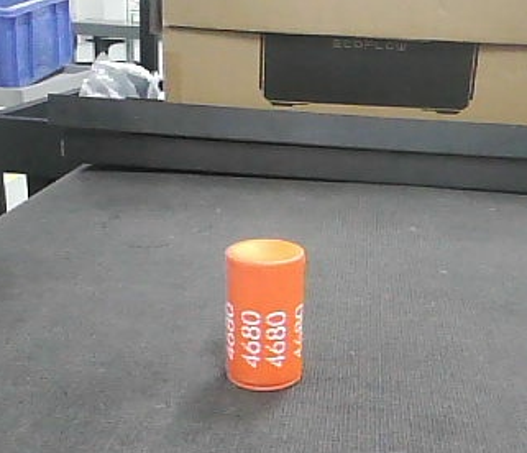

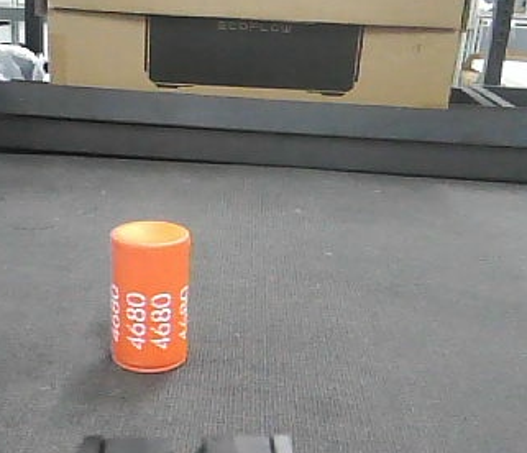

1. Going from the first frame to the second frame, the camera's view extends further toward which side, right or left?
Right
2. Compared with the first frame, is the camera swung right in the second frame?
Yes
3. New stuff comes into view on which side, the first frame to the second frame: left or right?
Right
